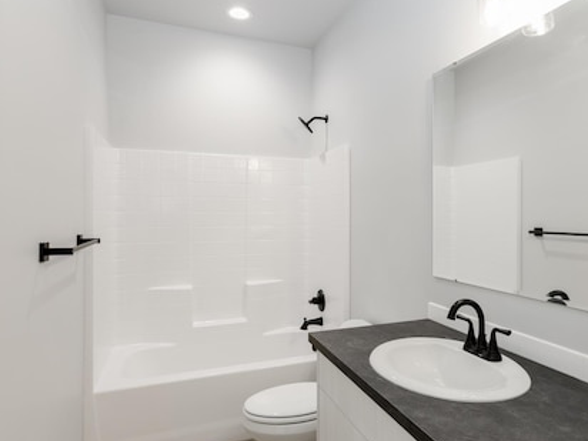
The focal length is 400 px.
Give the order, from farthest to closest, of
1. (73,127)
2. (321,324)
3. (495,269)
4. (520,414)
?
(321,324) → (73,127) → (495,269) → (520,414)

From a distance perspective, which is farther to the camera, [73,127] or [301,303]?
[301,303]

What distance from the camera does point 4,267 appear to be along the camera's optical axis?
119 centimetres

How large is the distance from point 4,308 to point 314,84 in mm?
2692

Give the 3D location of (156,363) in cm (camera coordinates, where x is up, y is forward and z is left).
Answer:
(-99, 289, 93)

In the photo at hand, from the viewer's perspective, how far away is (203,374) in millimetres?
2377

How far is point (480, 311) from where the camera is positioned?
3.95 ft

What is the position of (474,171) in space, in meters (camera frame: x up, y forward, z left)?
(0.19, 1.49, -0.71)

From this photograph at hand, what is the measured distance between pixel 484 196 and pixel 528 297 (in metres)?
0.41

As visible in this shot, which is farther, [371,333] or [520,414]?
[371,333]

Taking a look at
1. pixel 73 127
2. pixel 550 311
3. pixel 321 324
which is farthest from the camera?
pixel 321 324

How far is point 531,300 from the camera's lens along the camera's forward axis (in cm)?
123

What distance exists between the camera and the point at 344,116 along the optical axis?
8.84 feet

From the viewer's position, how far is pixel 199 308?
10.2ft

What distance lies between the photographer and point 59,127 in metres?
1.74

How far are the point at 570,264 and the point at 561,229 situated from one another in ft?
0.36

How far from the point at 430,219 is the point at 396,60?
87 cm

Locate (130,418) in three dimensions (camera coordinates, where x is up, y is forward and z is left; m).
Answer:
(-1.09, 2.30, 0.87)

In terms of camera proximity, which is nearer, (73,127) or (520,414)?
(520,414)

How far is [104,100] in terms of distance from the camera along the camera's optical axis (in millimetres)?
2831

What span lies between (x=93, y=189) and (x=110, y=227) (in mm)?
532

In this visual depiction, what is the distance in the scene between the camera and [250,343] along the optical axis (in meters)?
3.15

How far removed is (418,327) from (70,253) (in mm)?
1375
